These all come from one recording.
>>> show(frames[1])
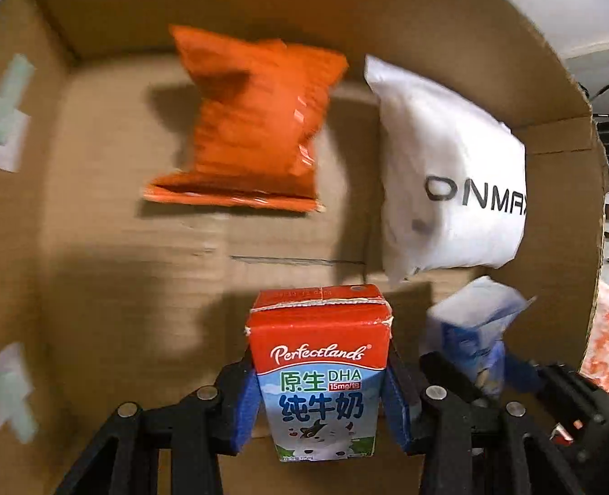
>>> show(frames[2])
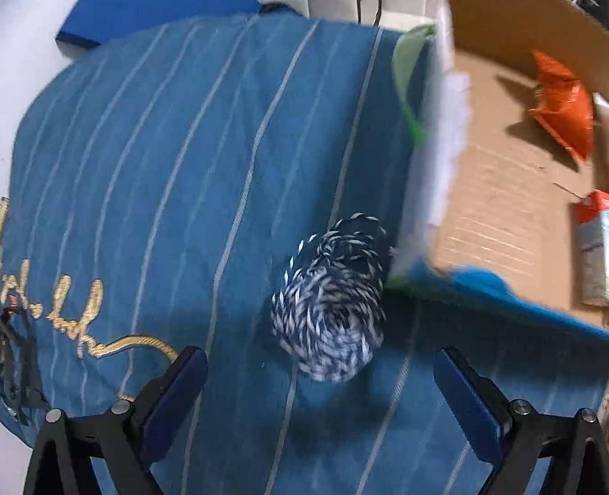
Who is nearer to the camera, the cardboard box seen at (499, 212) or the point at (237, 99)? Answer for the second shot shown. the cardboard box seen at (499, 212)
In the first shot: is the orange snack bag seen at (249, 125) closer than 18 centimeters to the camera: yes
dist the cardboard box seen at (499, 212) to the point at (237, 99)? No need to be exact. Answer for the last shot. approx. 22 centimeters
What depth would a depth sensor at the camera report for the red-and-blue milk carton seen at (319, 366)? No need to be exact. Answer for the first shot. approx. 9 centimeters
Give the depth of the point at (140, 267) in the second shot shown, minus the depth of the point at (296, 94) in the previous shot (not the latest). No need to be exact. 9 centimeters
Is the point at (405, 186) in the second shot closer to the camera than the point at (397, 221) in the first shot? no
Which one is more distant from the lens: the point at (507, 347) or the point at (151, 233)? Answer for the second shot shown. the point at (151, 233)
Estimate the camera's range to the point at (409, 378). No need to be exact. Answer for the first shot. approx. 8 centimeters
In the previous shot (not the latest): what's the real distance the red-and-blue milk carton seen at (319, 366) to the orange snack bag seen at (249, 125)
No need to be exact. approx. 9 centimeters
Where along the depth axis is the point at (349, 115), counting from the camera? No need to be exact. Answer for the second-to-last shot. approx. 15 centimeters
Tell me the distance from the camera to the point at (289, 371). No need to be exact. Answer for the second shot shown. approx. 16 centimeters
